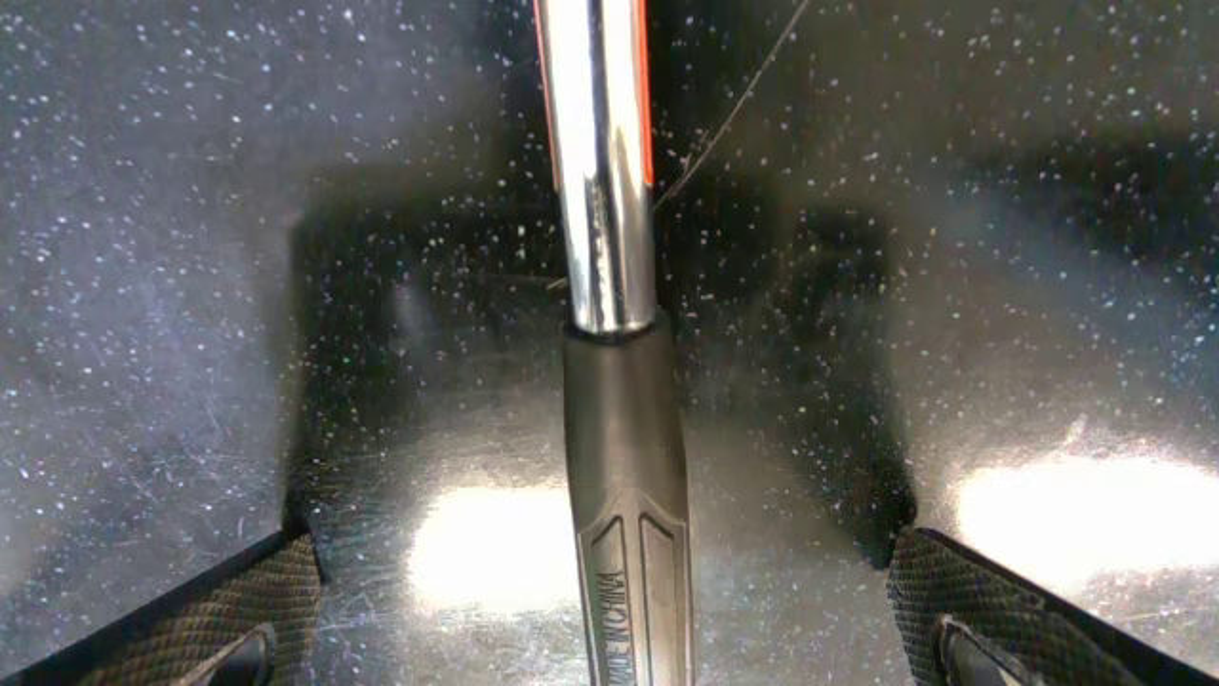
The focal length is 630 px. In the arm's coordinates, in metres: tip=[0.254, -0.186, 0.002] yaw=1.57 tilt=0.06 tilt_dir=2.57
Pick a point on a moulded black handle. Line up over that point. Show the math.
Moulded black handle: at (627, 498)
Where the gripper would land: (607, 540)
Gap right in the image ≈ 0.002 m
Gap up in the image ≈ 0.020 m
Image right, in the arm's axes = (cos(yaw), sin(yaw)) = (cos(1.57), sin(1.57)) = (0.001, 1.000)
Image up, in the arm's axes = (-sin(yaw), cos(yaw)) = (-1.000, 0.001)
Move = gap right × image right + gap up × image up = 0.002 × (0.001, 1.000) + 0.020 × (-1.000, 0.001) = (-0.020, 0.002) m
Goal = tip + move = (0.254, -0.186) + (-0.020, 0.002) = (0.234, -0.184) m
Length of the move = √((-0.020)² + 0.002²) = 0.02010 m
Already lined up (within 0.02 m)? 0.02010 ≥ 0.02, so no
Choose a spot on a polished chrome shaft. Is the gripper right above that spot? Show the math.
Polished chrome shaft: at (600, 174)
Where the gripper would land: (607, 540)
Gap right in the image ≈ -0.002 m
Gap up in the image ≈ 0.059 m
Image right, in the arm's axes = (cos(yaw), sin(yaw)) = (cos(1.57), sin(1.57)) = (0.001, 1.000)
Image up, in the arm's axes = (-sin(yaw), cos(yaw)) = (-1.000, 0.001)
Move = gap right × image right + gap up × image up = -0.002 × (0.001, 1.000) + 0.059 × (-1.000, 0.001) = (-0.059, -0.002) m
Goal = tip + move = (0.254, -0.186) + (-0.059, -0.002) = (0.195, -0.188) m
Length of the move = √((-0.059)² + (-0.002)²) = 0.059 m
Lined up (within 0.02 m)? 0.059 ≥ 0.02, so no
